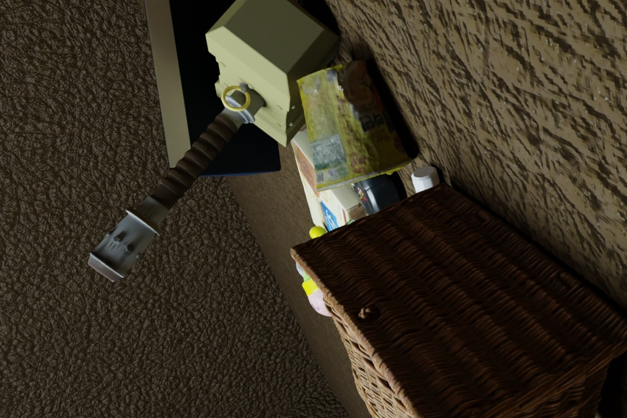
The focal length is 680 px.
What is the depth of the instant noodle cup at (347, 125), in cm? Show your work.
Opposite edges: (331, 67), (364, 179)
Actual size ≈ 11.5 cm
Apparent size = √((364 - 331)² + (179 - 67)²) = 117 px
Distance = focal length × actual size / apparent size = 680 × 11.5 / 117 = 66.8 cm
